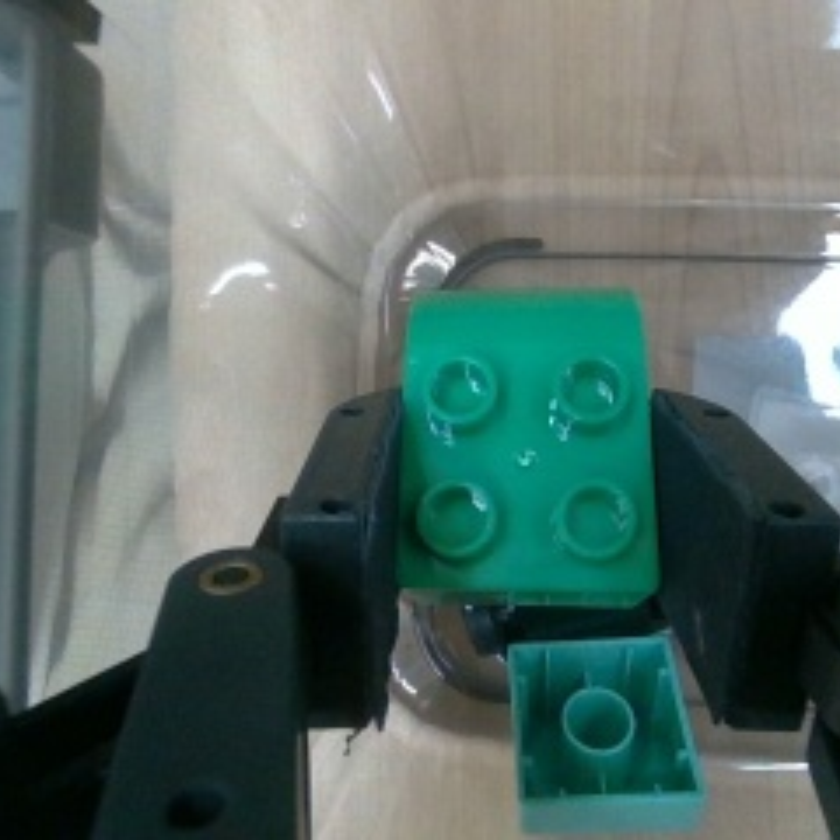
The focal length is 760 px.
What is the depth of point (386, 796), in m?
0.176
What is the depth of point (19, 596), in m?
0.069
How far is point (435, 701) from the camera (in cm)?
17.5
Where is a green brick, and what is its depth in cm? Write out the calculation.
Pixel: (526, 442)
Edges: (528, 292), (528, 603)
Span in pixels = 603 − 292 = 311 px
Real span ≈ 4.7 cm
Distance from the camera = focal length × real span / span in pixels = 760 × 4.7 / 311 = 11.5 cm
